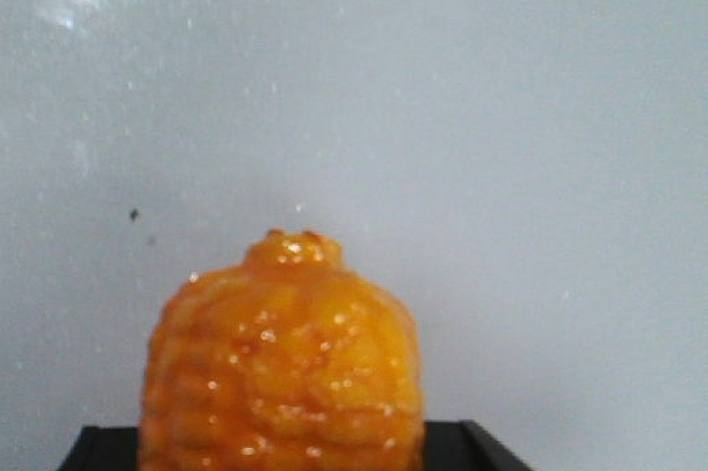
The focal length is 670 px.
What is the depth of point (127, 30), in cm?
14.5
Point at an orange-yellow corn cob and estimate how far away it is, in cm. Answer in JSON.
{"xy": [283, 422], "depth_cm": 8.4}
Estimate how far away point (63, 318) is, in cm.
14.2
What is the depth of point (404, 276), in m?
0.144
